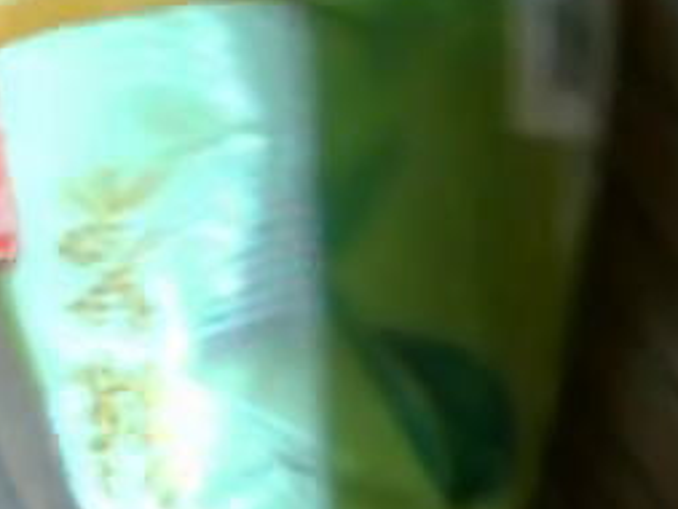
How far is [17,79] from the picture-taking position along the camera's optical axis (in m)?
0.067

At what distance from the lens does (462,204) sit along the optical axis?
66 millimetres

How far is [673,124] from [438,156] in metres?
0.043

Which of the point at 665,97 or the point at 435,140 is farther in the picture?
the point at 665,97

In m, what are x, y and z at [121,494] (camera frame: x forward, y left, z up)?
(0.065, 0.017, -0.018)

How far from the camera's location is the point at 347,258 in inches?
2.44

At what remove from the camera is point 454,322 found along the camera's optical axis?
0.215ft

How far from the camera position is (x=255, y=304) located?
61 mm

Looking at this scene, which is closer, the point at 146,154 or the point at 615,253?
the point at 146,154

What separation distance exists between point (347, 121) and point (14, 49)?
2.7cm

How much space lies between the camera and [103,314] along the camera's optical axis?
6.5cm

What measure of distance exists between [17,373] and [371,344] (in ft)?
0.273

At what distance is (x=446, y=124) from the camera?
65 mm

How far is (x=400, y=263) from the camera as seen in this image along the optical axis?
6.4 cm

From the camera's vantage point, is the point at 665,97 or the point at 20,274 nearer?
the point at 20,274

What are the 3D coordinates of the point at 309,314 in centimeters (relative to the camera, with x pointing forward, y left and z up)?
(6.1, 0.2, -0.4)

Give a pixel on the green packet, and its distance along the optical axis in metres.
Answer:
(261, 293), 0.061 metres

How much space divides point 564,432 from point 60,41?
0.070m
